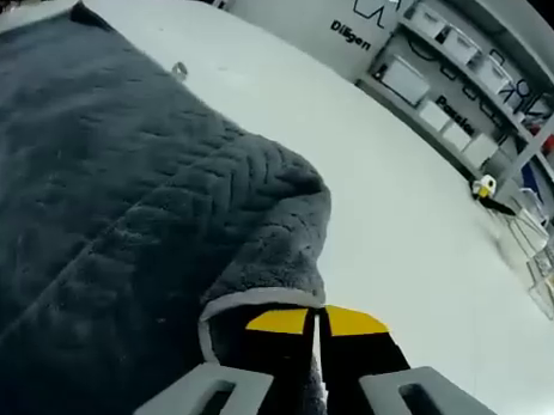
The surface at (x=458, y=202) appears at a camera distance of 49cm.
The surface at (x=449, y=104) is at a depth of 189cm.
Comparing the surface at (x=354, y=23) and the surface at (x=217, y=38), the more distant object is the surface at (x=354, y=23).
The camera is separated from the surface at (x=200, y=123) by 23cm.
